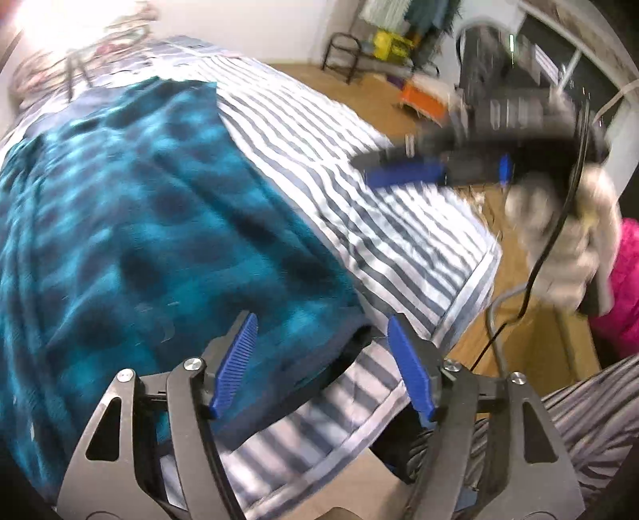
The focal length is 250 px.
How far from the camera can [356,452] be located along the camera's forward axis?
0.423 ft

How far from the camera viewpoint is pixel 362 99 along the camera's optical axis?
1.36m

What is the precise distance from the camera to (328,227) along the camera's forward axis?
23.2 cm

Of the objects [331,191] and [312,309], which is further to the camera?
[331,191]

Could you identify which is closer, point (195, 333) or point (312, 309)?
point (195, 333)

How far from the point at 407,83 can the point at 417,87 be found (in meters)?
0.08

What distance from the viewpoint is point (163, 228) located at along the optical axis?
0.570 ft

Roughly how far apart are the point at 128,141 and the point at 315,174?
0.26m

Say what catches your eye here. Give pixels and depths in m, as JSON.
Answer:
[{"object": "teal plaid garment", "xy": [132, 223], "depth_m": 0.166}]

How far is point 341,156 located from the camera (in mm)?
294

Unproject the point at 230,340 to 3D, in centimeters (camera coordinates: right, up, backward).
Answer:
(-3.6, -3.4, -8.8)

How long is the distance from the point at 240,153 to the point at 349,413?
10.76 inches

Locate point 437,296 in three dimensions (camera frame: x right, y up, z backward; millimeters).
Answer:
(119, -42, -227)

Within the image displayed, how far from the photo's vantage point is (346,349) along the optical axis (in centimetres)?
17.3

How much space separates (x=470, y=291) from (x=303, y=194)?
218 millimetres

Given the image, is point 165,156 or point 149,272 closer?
point 149,272

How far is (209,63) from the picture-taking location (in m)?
0.46

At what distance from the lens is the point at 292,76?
137.0 centimetres
